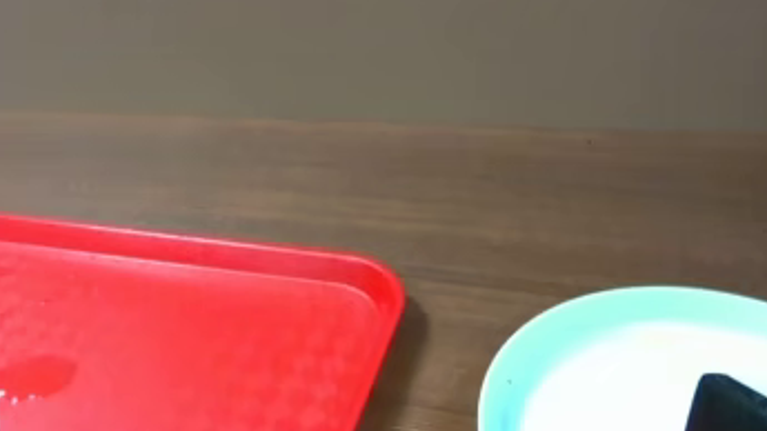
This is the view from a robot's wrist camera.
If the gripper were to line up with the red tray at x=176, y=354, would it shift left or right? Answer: left
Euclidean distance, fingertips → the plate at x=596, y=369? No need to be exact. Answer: 28 cm
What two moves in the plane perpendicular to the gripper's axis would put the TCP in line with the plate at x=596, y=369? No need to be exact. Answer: right 12 cm, down 17 cm
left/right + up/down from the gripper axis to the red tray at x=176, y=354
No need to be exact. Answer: left 9 cm, down 19 cm
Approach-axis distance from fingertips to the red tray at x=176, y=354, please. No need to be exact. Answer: 23 cm
